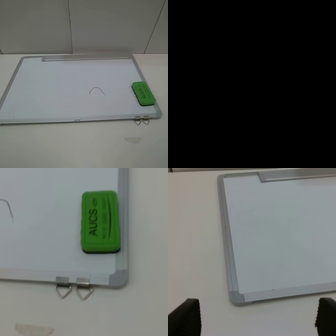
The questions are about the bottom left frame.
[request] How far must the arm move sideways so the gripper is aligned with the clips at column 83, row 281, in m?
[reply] 0.022 m right.
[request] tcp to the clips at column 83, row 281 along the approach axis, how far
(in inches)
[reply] Close to 9.5 in.
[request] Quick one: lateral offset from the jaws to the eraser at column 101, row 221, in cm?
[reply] From here, 5.3 cm right.
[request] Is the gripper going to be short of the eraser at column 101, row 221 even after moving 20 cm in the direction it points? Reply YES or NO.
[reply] YES.
